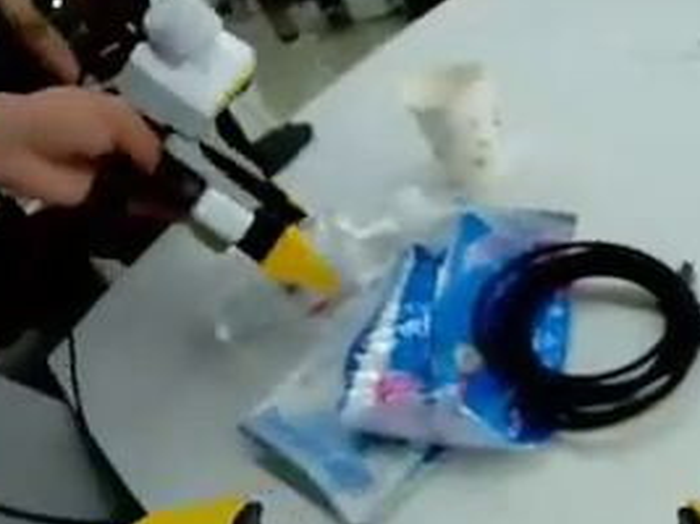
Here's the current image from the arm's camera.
<question>What's the depth to the surface at column 601, row 145?</question>
<answer>38.8 cm</answer>
<question>What's the depth to the surface at column 399, row 148?</question>
<answer>53.3 cm</answer>
<question>What's the depth to the surface at column 239, row 457?</question>
<answer>32.6 cm</answer>
